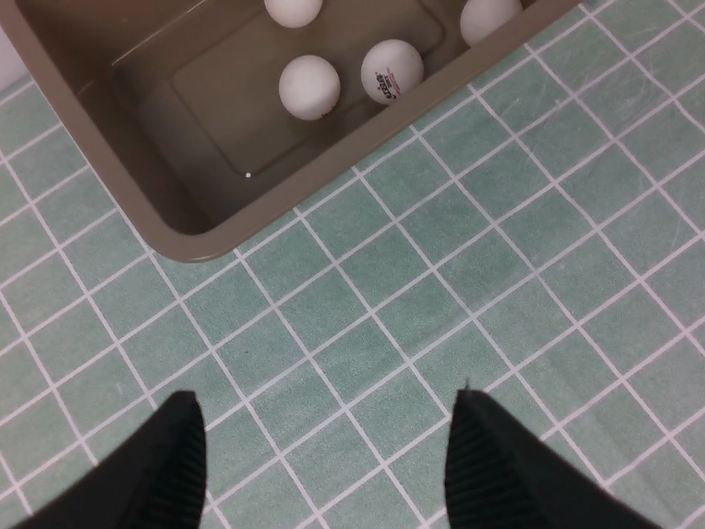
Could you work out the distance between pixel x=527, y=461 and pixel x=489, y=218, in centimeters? 35 cm
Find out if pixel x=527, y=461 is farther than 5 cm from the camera yes
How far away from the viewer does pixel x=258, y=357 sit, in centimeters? 41 cm
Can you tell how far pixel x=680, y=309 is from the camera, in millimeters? 410 mm
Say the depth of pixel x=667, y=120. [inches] 18 in
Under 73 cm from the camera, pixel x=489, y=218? yes
